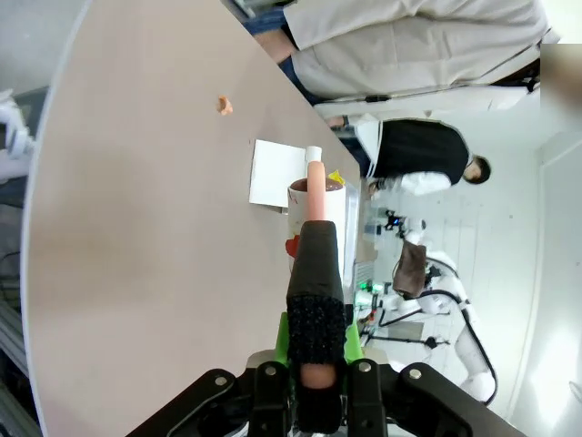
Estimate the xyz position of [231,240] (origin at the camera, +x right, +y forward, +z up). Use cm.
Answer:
(-8.6, 47.0, -2.5)

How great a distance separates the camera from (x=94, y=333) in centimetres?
25.4

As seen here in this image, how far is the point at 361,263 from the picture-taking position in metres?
2.424

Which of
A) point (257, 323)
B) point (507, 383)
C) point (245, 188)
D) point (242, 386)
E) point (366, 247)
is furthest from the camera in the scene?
point (507, 383)

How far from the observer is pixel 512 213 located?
332.7 centimetres

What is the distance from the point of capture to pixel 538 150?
3226 millimetres

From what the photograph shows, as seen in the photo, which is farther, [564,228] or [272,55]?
[564,228]

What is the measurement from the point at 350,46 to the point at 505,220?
362.2 cm

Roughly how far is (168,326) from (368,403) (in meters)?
0.323

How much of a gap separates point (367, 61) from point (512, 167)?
12.138ft

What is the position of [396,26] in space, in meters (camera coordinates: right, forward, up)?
(0.237, 0.624, 0.439)

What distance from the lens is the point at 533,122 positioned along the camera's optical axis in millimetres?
2774

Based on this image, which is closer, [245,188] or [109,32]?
[109,32]

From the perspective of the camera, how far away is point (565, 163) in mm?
2539

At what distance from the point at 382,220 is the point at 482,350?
1.469 metres

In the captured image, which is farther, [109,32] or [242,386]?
[109,32]

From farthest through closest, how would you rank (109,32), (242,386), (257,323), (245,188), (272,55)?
(272,55)
(257,323)
(245,188)
(109,32)
(242,386)

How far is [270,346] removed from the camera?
0.611 m

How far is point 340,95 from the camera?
0.794 meters

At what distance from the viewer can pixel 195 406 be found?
0.261 feet

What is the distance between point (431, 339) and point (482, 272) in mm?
1455

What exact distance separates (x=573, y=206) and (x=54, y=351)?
3643 millimetres

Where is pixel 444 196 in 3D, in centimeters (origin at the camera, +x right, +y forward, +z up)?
(185.2, 369.6, 32.6)
